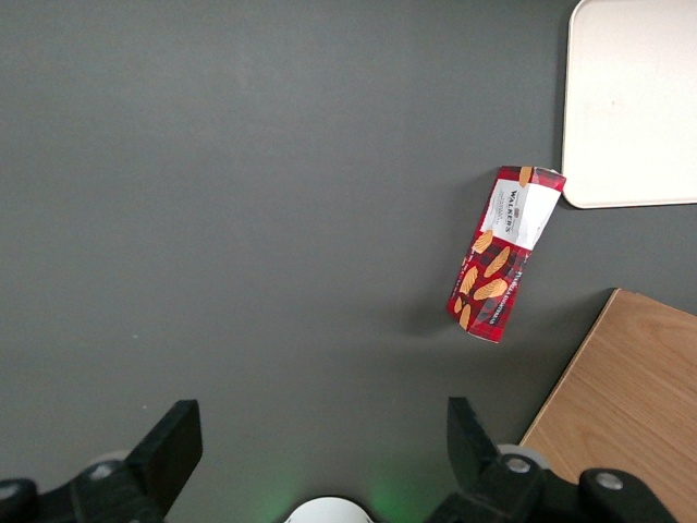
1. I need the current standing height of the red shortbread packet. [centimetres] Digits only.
10.9
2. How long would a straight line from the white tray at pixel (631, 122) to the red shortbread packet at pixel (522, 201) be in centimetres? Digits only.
22.0
